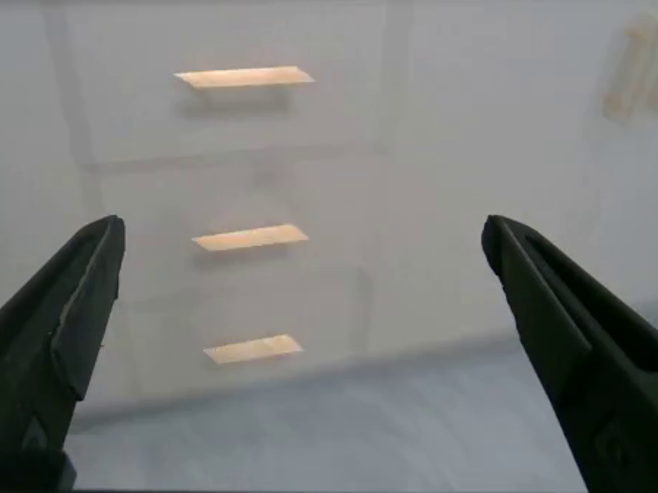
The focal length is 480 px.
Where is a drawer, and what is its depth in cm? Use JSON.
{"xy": [154, 29], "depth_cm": 52.8}
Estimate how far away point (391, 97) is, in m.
0.667
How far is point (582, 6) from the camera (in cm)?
64.9
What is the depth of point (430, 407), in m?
0.902
